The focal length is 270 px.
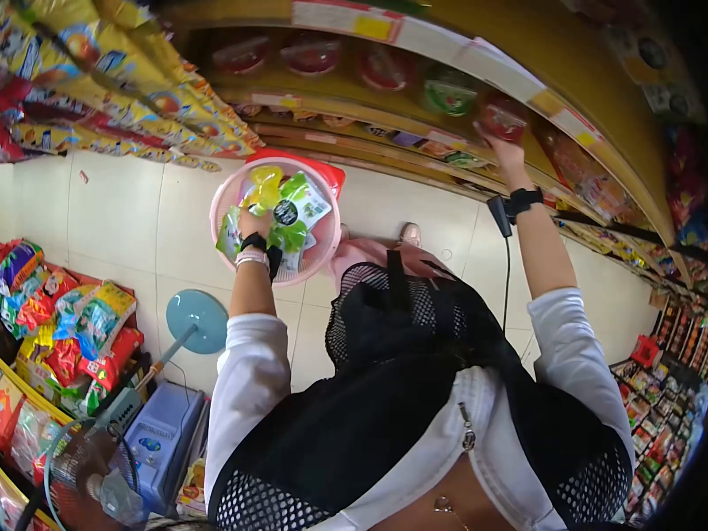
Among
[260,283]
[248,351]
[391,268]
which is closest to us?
[248,351]

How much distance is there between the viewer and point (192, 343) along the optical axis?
1126 millimetres

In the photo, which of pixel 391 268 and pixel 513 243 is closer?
pixel 513 243

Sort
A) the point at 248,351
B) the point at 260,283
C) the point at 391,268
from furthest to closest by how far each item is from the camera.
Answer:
1. the point at 391,268
2. the point at 260,283
3. the point at 248,351

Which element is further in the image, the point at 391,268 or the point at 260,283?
the point at 391,268

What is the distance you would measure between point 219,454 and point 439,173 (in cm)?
112.4

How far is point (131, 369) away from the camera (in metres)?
1.03

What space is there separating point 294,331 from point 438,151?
1.04 meters

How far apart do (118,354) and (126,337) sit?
0.397ft

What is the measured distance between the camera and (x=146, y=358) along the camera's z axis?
1168 mm

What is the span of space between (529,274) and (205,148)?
1.734 ft

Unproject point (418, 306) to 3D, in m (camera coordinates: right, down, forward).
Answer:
(0.095, 0.060, 0.391)

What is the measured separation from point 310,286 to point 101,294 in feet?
3.63

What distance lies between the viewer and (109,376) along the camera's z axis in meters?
0.84

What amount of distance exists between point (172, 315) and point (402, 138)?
4.504ft

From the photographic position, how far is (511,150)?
0.37m

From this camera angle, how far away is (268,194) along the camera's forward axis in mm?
616

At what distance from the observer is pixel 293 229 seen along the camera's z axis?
651 millimetres

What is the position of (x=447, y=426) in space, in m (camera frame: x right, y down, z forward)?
(0.069, 0.113, 0.160)

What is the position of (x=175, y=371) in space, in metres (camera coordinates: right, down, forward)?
(-1.039, 0.647, 1.276)

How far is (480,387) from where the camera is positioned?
0.586 ft

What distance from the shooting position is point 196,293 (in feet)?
4.24
